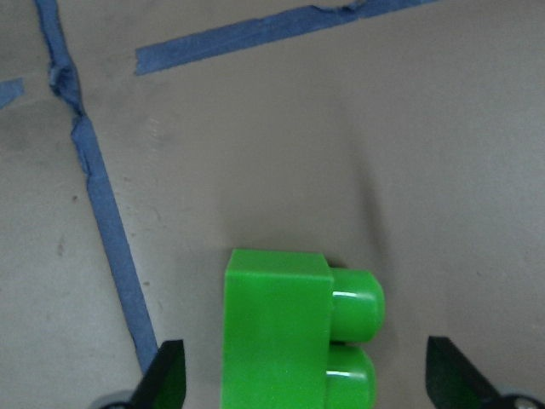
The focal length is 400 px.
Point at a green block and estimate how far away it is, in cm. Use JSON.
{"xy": [292, 304], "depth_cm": 13.6}
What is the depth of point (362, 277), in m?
0.148
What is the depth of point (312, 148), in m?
0.160
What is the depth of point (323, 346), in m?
0.138
